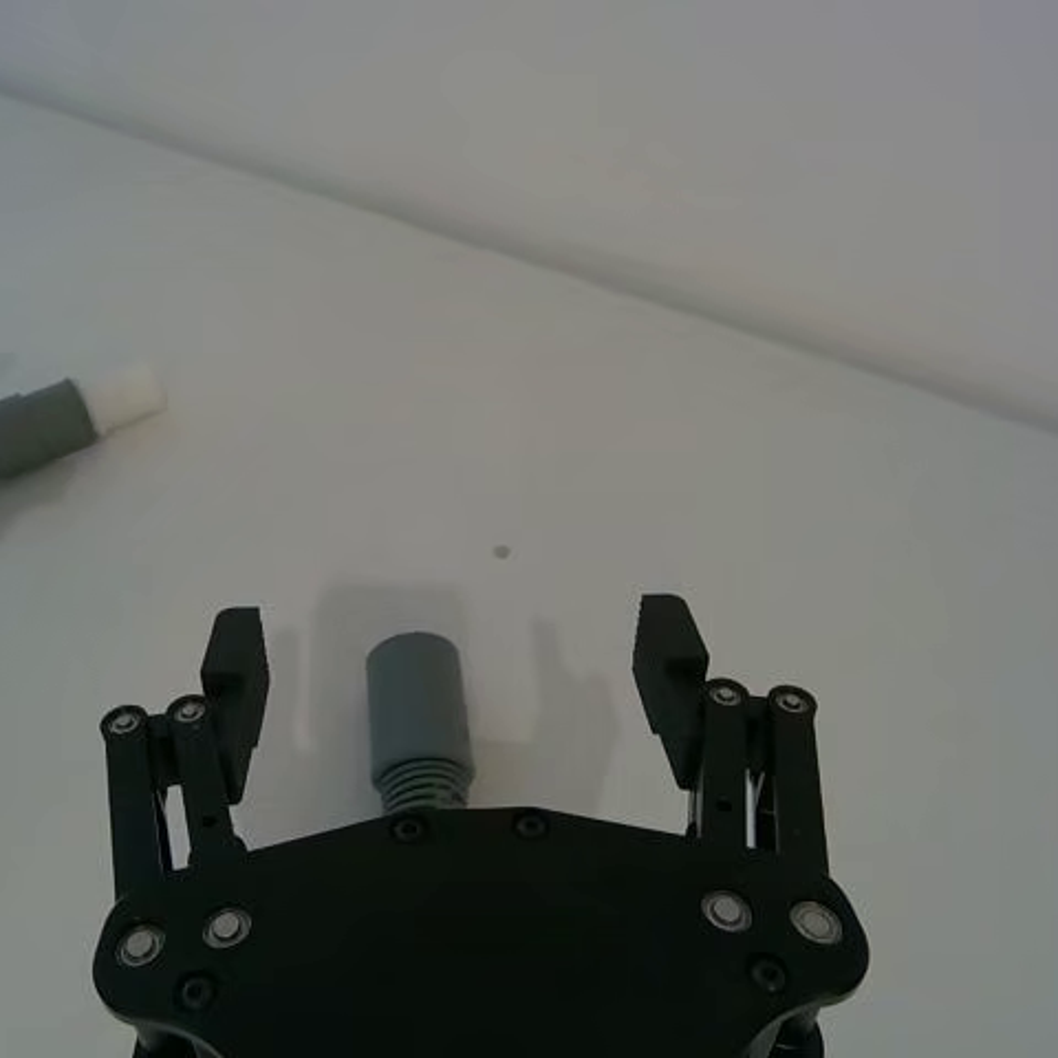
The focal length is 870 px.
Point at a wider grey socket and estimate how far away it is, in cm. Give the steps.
Location: (419, 699)
Opposite edges: (368, 724), (467, 717)
Size in pixels = √((467 - 368)² + (724 - 717)²) = 99 px
True size ≈ 2.5 cm
Depth = focal length · true size / size in pixels = 870 · 2.5 / 99 = 22.0 cm
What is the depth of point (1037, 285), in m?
0.307
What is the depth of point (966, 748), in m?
0.246
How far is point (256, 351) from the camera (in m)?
0.343
